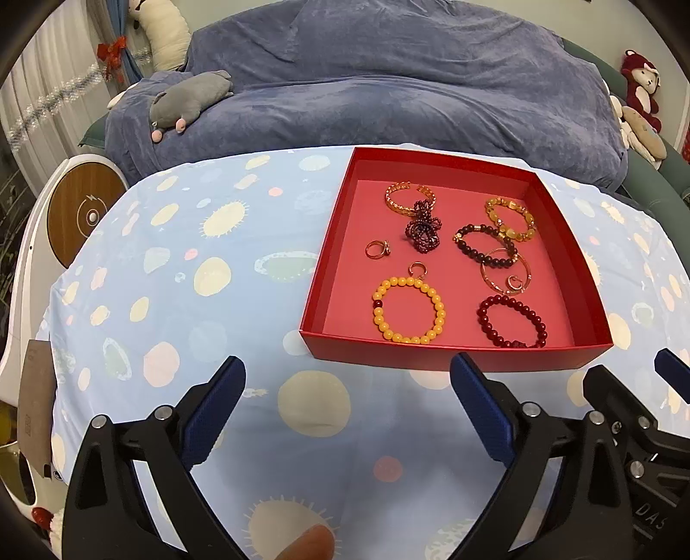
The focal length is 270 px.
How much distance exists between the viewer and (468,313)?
206 mm

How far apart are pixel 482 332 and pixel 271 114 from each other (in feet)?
2.824

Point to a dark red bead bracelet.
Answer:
[511, 321]

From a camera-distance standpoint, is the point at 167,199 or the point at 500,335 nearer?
the point at 500,335

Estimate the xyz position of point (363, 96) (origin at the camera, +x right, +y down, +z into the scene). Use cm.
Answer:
(5.9, -59.2, 70.9)

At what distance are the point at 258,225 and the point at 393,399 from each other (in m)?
0.232

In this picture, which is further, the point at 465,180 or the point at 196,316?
the point at 465,180

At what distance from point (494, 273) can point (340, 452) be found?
0.676 feet

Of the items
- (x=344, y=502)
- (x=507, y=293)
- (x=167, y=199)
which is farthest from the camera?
(x=167, y=199)

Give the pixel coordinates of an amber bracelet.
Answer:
(511, 218)

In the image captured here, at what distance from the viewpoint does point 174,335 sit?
0.211 metres

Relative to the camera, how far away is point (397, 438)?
0.155 metres

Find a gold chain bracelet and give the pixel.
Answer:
(408, 198)

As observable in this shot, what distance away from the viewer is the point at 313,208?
30.1 centimetres

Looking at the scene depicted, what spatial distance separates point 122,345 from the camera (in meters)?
0.205

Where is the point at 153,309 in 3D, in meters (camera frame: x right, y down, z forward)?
(-0.207, 0.032, 0.231)

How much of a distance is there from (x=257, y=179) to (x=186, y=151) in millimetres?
691

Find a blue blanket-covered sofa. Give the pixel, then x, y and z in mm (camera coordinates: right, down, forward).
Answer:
(367, 86), at (77, -682, 755)

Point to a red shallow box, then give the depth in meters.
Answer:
(453, 323), 0.202 meters

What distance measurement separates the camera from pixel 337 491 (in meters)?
0.135

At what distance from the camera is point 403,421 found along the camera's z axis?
0.531 feet

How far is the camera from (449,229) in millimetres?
266

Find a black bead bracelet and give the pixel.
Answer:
[485, 246]
